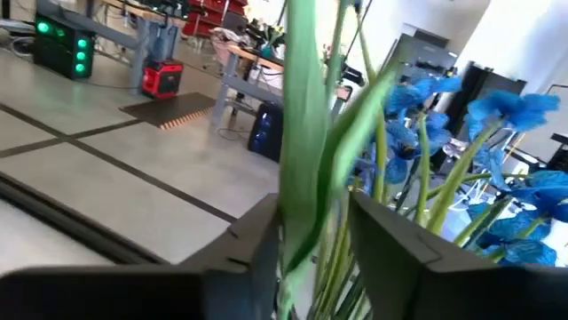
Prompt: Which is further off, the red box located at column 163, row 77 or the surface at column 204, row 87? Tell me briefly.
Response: The surface at column 204, row 87 sits farther back.

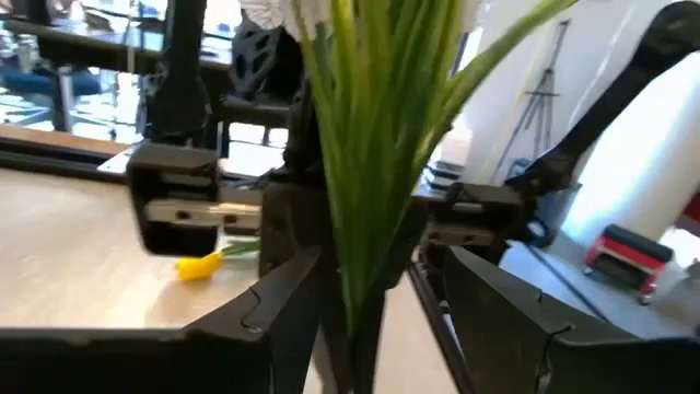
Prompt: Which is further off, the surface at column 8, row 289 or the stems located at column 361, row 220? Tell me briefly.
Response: The surface at column 8, row 289 sits farther back.

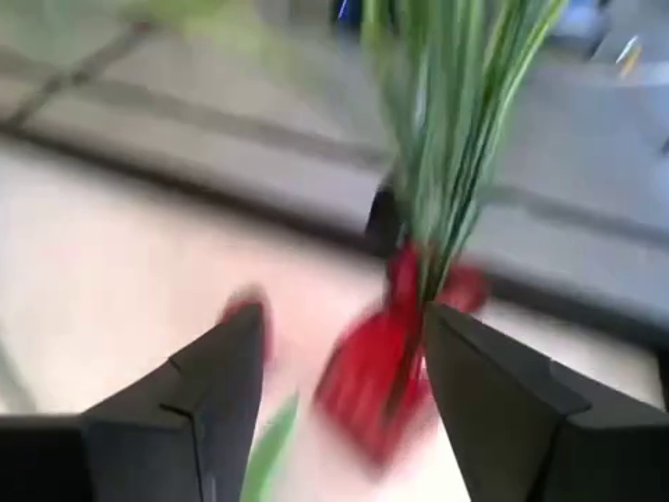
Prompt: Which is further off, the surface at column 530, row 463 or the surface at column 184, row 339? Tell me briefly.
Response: The surface at column 184, row 339 sits farther back.

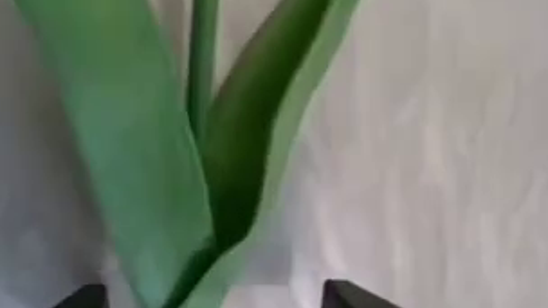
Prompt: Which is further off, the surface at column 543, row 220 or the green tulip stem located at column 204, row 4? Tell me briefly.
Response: The surface at column 543, row 220 sits farther back.

